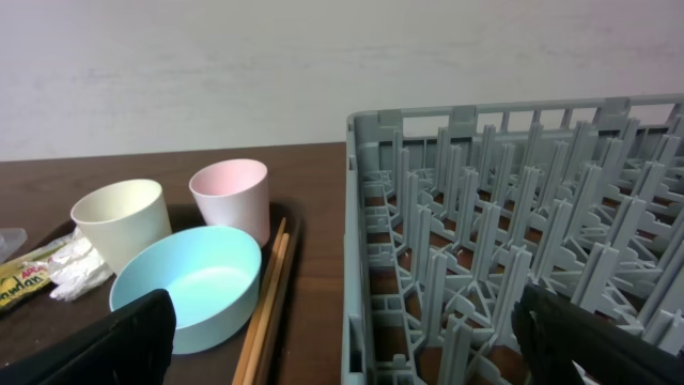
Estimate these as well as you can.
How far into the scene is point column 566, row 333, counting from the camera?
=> about 0.070m
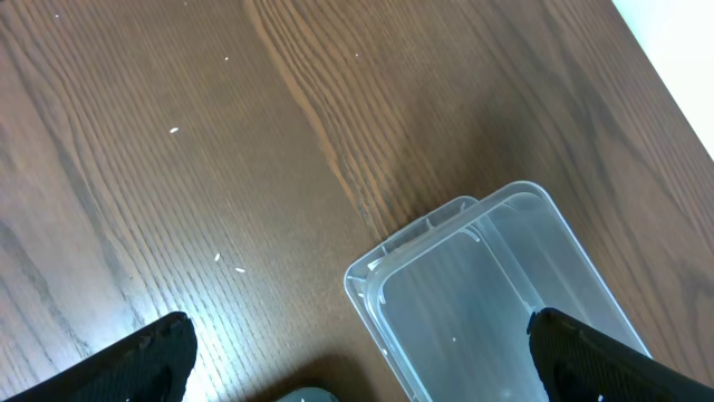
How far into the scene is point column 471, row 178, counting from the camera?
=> about 0.340m
